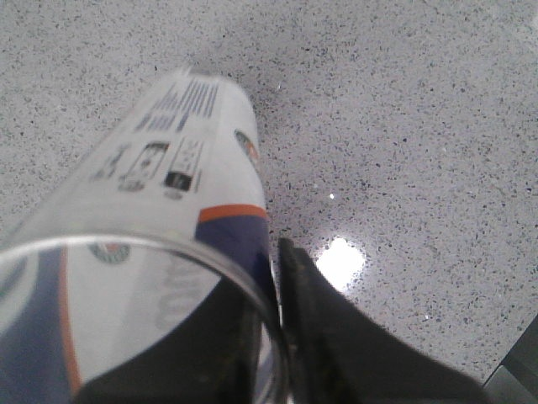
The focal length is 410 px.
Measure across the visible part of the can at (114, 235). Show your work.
Real size ≈ 6.5 cm
Edge pixels: (13, 236), (267, 235)
Size in pixels = √((267 - 13)² + (236 - 235)²) = 254 px
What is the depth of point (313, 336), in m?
0.076
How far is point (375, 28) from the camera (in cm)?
30.6
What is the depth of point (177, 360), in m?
0.065
